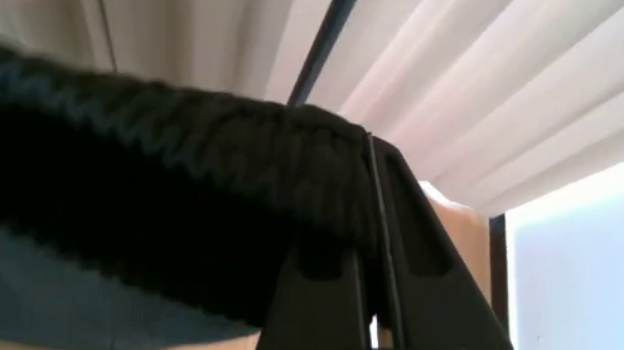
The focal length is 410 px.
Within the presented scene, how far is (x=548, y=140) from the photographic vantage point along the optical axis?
1118mm

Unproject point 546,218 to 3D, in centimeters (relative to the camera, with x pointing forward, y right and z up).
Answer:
(135.5, 79.6, -14.8)

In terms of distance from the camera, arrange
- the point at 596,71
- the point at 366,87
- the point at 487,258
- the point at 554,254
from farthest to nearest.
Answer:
the point at 487,258 → the point at 554,254 → the point at 366,87 → the point at 596,71

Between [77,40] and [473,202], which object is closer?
[77,40]

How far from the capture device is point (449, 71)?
955 mm

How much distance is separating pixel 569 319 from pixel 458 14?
0.944 metres

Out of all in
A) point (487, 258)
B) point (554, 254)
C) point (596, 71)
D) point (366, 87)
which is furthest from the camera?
point (487, 258)

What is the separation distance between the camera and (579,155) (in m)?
1.159

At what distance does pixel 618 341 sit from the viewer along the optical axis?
1015mm

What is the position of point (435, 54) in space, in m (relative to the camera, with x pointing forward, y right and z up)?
(0.926, 0.285, 0.276)

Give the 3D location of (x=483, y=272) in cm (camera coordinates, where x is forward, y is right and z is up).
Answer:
(152.3, 64.9, -36.9)

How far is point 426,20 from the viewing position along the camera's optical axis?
844 mm

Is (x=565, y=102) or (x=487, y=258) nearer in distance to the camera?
(x=565, y=102)

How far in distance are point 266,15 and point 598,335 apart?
1184mm

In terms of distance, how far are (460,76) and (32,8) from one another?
40.41 inches

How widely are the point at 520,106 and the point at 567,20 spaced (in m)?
0.282

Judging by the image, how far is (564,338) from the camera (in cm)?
116.5

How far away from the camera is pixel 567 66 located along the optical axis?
0.871 meters

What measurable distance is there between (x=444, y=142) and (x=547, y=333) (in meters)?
0.662

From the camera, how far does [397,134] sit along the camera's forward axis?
48.70 inches

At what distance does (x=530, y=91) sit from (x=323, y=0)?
54.4 cm

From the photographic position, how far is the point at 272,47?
0.964m

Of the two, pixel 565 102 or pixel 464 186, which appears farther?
pixel 464 186
